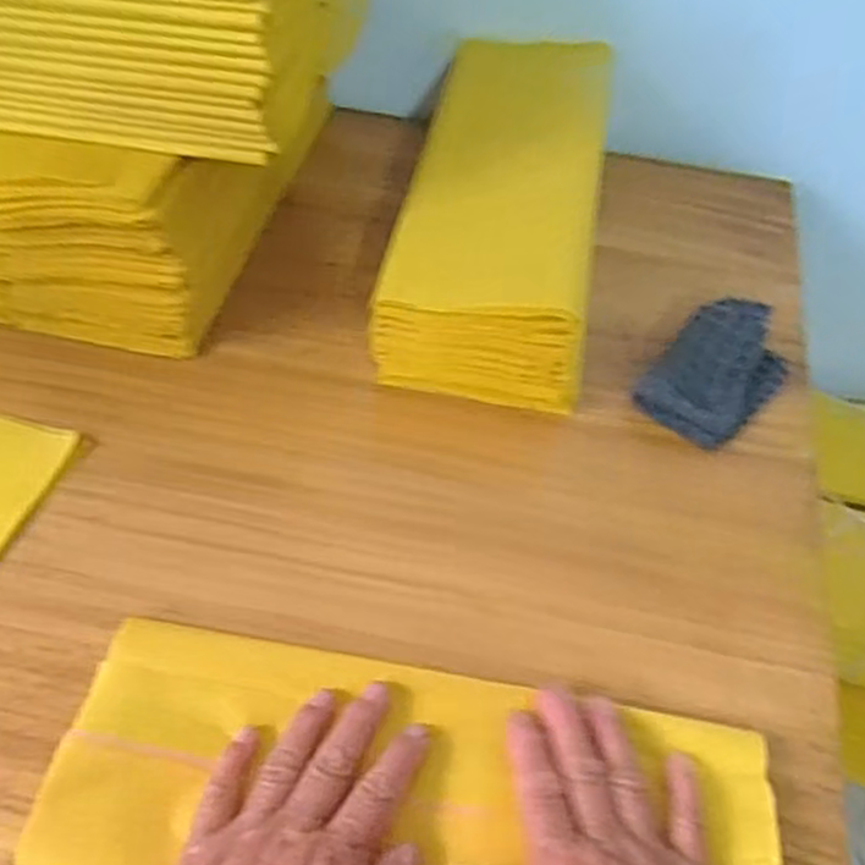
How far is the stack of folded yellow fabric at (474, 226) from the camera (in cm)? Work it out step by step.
Endpoints: (505, 41), (469, 399)
Physical span: about 26.2 cm
Span in the image = sqrt((505 - 469)^2 + (399 - 41)^2) = 360 px
Focal length: about 860 px
Distance = focal length * physical span / span in the image = 860 * 26.2 / 360 = 62.6 cm
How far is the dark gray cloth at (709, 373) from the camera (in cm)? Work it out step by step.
Endpoints: (769, 306), (668, 429)
Physical span: about 10.4 cm
Span in the image = sqrt((769 - 668)^2 + (429 - 306)^2) = 159 px
Distance = focal length * physical span / span in the image = 860 * 10.4 / 159 = 56.3 cm
